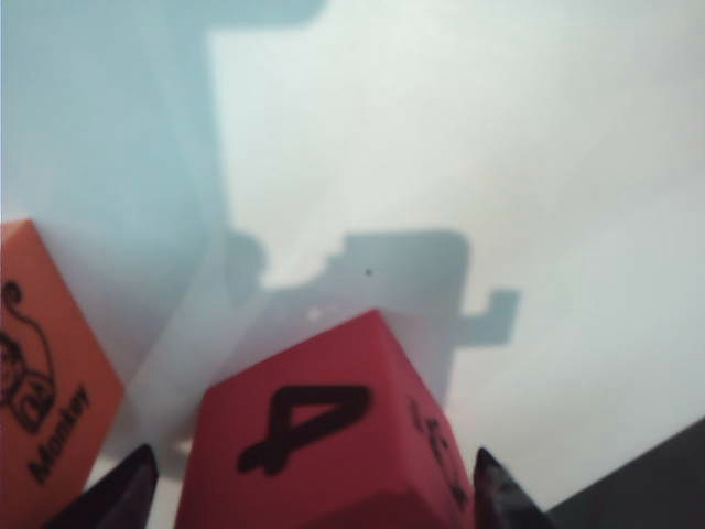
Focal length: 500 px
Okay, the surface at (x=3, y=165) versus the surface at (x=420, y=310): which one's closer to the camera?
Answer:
surface at (x=3, y=165)
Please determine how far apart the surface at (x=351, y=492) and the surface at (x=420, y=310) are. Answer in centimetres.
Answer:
5.5
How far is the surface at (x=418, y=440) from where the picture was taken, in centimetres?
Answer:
10.2
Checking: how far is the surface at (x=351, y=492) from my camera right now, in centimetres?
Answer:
8.7
